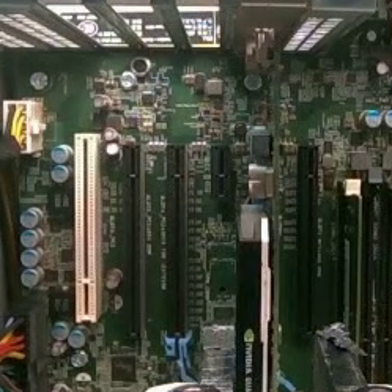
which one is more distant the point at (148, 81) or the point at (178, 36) The point at (148, 81).
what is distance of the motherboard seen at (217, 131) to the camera Approx. 29.2 centimetres.
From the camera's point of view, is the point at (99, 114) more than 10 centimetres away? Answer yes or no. Yes.
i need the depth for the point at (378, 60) Approx. 28.5 centimetres.
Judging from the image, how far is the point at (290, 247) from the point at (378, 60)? Approx. 9.8 centimetres.
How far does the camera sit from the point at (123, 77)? Approx. 29.1 centimetres.
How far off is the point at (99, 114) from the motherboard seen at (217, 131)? Approx. 5.6 centimetres.
